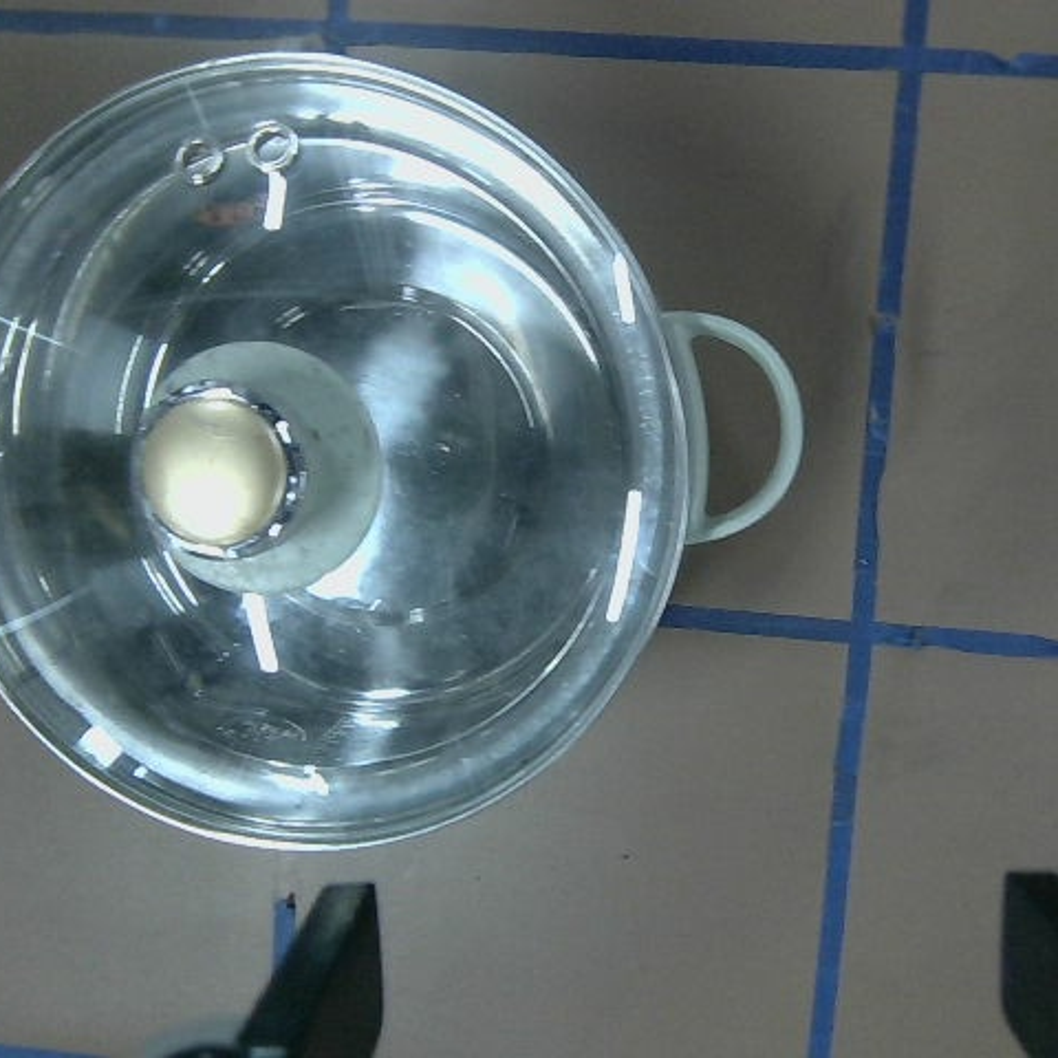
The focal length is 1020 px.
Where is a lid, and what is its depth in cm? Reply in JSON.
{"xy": [303, 483], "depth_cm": 25.7}
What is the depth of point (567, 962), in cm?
45.9
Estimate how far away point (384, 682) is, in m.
0.398
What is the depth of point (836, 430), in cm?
43.1
